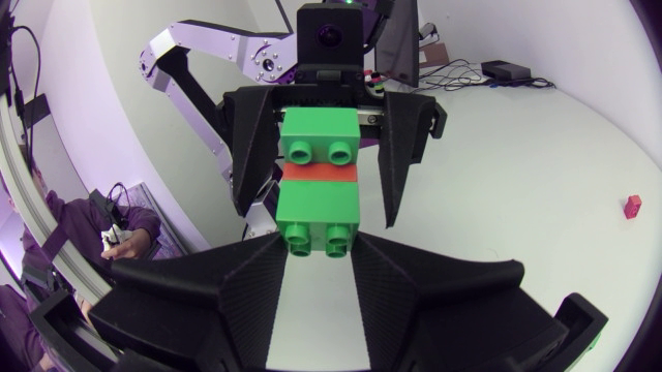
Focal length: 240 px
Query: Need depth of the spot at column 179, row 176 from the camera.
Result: 46.4 in
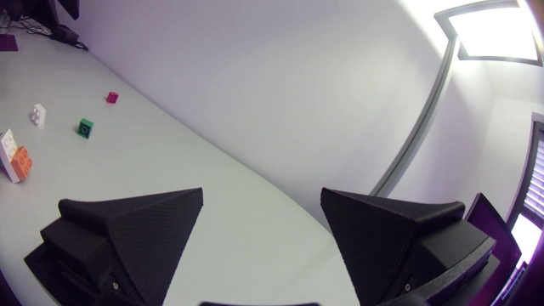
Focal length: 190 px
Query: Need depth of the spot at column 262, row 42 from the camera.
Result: 27.8 in
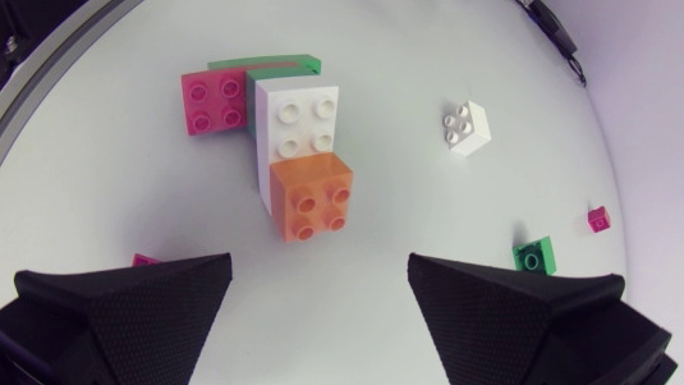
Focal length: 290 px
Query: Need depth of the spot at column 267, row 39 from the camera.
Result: 7.6 in
